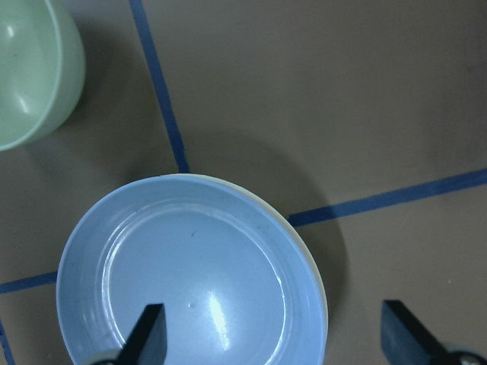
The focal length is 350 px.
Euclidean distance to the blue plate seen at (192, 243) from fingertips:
5 inches
